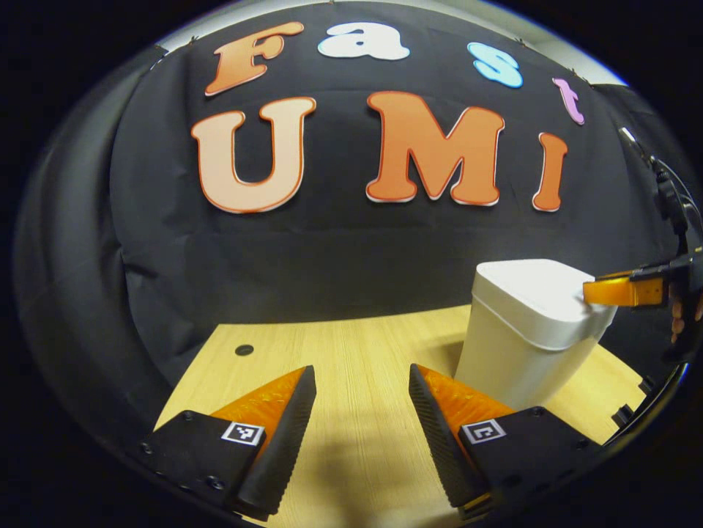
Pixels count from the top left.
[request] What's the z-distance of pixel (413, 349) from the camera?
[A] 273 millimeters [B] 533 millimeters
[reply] B
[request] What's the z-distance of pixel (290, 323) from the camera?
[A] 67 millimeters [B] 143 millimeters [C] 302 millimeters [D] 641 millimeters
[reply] D
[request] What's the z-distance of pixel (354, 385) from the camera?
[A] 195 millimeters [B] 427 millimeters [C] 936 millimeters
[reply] B
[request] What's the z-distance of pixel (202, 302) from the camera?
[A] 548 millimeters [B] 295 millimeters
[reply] A
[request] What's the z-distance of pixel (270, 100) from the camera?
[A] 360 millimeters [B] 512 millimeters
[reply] A
